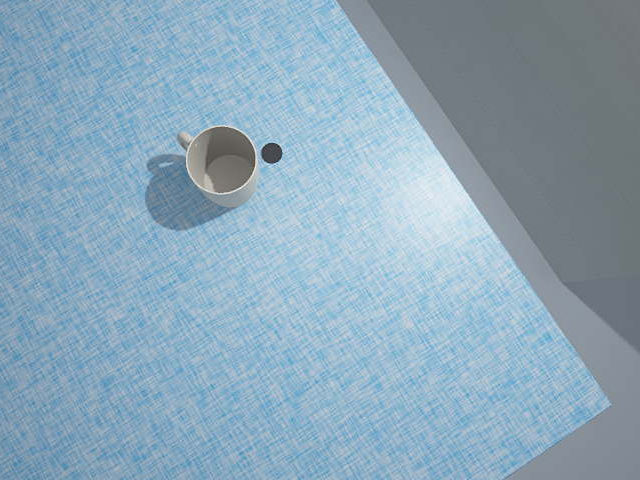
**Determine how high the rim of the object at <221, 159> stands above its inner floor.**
8.5 centimeters.

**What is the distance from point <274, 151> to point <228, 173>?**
6.0 centimeters.

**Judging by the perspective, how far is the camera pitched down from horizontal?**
82°.

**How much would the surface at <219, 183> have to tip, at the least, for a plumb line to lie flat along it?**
90°.

